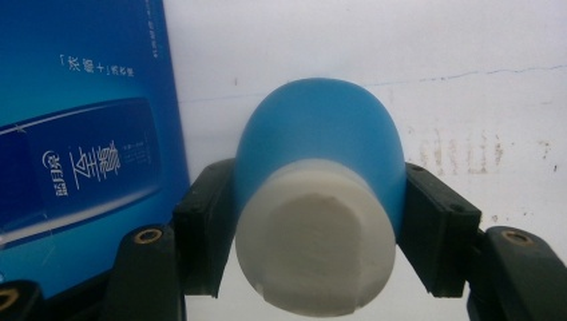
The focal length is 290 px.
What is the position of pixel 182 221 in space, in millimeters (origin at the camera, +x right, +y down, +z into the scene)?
(-25, 15, 71)

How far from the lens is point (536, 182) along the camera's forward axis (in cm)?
22.3

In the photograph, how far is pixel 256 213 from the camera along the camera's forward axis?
7.3 centimetres

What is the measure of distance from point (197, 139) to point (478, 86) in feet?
0.736

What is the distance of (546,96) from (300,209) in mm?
242

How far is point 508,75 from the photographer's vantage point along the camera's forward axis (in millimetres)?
211

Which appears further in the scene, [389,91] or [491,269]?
[389,91]

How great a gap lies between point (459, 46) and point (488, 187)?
11.2cm

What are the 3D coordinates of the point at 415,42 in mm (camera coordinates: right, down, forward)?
(98, -88, 214)

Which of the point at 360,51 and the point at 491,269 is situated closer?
the point at 491,269

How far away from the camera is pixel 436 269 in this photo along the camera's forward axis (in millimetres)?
76

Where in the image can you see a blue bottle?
(317, 154)

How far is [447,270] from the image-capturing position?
76 mm

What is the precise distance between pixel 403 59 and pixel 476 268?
184mm

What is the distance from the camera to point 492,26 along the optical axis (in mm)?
206

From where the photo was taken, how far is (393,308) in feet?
0.840

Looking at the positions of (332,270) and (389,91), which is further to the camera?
(389,91)

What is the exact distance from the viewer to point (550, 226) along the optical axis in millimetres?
229
